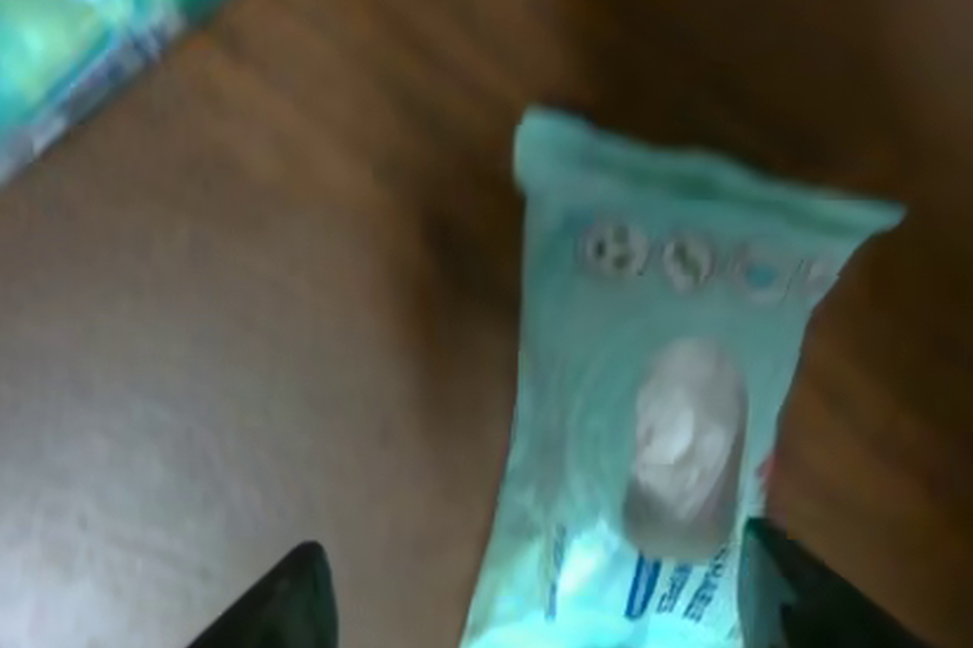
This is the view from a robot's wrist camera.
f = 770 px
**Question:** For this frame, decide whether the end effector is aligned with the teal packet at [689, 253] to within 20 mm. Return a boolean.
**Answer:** false

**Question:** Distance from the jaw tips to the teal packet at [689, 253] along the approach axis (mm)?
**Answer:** around 76 mm

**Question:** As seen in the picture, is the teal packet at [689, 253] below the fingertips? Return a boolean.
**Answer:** false

